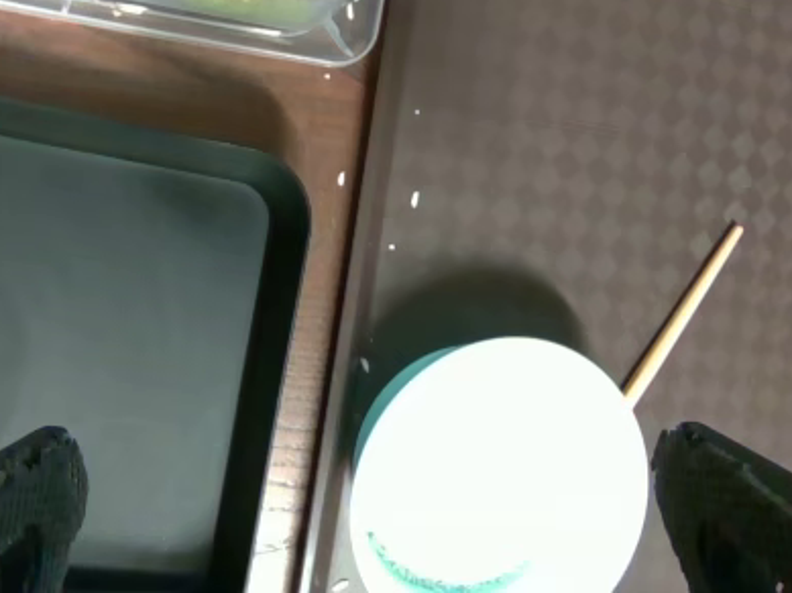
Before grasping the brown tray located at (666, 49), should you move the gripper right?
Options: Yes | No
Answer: Yes
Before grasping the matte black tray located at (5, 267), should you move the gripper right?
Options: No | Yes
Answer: No
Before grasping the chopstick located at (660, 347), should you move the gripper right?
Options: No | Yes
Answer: Yes
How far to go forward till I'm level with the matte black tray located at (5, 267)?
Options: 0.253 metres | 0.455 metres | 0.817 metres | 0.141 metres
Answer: 0.141 metres
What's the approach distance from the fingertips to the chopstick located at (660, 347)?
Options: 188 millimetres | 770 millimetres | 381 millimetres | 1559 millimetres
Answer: 188 millimetres
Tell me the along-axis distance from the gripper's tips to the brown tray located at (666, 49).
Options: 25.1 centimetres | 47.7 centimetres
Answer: 25.1 centimetres
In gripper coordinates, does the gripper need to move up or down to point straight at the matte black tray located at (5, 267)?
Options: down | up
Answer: down
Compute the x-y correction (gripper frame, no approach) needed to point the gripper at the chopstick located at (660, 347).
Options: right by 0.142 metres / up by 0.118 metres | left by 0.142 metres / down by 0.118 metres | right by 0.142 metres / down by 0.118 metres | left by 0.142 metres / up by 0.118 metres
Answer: right by 0.142 metres / down by 0.118 metres
